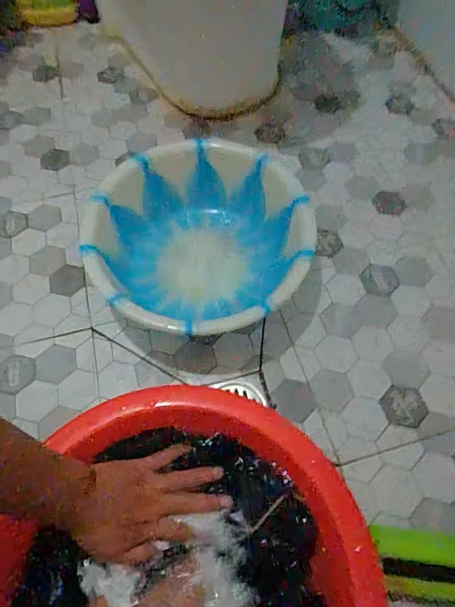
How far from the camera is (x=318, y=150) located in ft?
2.71

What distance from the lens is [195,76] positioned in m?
1.09

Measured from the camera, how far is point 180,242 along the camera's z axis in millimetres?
726

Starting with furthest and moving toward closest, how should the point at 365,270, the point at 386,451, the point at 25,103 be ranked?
the point at 25,103
the point at 365,270
the point at 386,451

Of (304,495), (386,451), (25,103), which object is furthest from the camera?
(25,103)

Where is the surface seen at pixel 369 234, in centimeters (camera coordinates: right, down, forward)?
(25.9, -12.6, 72.6)

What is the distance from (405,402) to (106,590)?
445 millimetres

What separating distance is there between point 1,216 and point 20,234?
61mm

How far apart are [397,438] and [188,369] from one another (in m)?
0.31

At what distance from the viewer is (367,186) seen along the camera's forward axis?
2.580 ft

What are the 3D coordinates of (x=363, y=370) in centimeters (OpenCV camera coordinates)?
(20.6, 10.2, 60.0)

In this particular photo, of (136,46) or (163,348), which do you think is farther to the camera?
(136,46)

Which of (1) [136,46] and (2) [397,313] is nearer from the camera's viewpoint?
(2) [397,313]

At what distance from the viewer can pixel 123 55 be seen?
1.00 meters

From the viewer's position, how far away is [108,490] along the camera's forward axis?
44.9cm

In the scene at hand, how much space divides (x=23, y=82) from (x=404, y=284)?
983 millimetres

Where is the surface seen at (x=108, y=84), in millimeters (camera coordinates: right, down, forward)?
(-284, -520, 944)

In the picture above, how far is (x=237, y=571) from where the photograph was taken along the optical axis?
427 millimetres

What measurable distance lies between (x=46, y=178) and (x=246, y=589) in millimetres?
767

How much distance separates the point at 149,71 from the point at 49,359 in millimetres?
799

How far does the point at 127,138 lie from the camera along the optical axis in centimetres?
84.1

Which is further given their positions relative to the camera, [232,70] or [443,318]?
[232,70]

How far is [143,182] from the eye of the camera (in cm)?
69.3
